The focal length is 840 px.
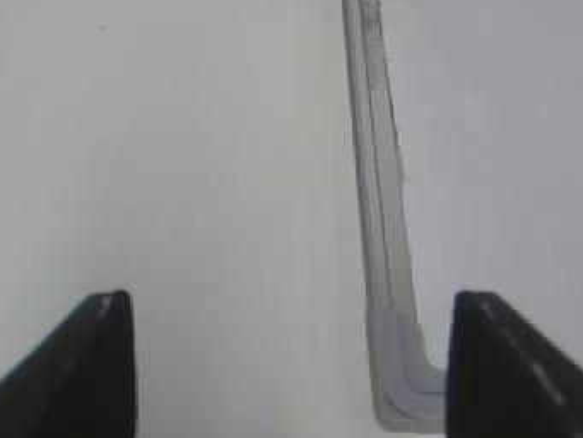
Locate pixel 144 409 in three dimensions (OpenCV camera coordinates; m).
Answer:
(-0.059, 0.076, 0.345)

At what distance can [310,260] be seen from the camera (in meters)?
0.379

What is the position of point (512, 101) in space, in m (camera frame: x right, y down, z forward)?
(0.110, -0.059, 0.422)

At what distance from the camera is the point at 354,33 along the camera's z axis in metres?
0.449

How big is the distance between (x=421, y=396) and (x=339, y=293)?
56 millimetres

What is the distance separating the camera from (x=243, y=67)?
0.443 meters

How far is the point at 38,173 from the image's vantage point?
40.8 centimetres

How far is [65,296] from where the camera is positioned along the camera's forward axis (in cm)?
37.2

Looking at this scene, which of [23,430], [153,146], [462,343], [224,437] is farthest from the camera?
[153,146]

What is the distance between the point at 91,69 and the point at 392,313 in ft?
0.686

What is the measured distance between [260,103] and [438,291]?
0.441ft

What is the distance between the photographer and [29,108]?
43.0cm

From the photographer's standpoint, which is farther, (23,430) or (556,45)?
(556,45)

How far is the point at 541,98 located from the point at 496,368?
0.348 m

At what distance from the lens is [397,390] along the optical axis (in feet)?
1.122

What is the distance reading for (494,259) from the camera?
0.375m

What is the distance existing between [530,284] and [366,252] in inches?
2.77

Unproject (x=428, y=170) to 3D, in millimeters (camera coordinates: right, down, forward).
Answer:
(65, -23, 400)

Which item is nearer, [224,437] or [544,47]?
[224,437]

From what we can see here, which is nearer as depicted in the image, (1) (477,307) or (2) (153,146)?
(1) (477,307)

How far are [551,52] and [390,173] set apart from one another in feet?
0.383

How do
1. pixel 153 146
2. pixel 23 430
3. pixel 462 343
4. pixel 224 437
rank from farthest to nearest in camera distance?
1. pixel 153 146
2. pixel 224 437
3. pixel 462 343
4. pixel 23 430

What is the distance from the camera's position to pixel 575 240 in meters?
0.379
